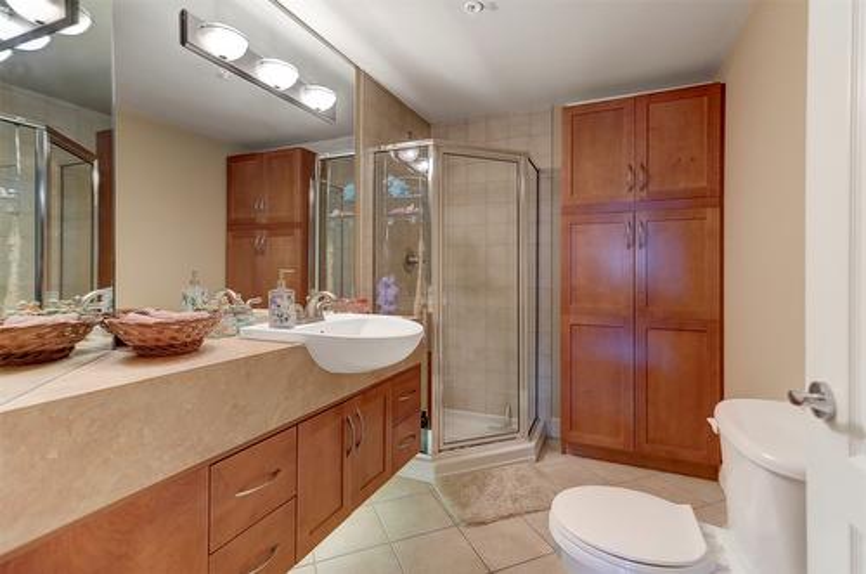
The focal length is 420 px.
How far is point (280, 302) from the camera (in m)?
1.412
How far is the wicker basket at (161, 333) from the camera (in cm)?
98.7
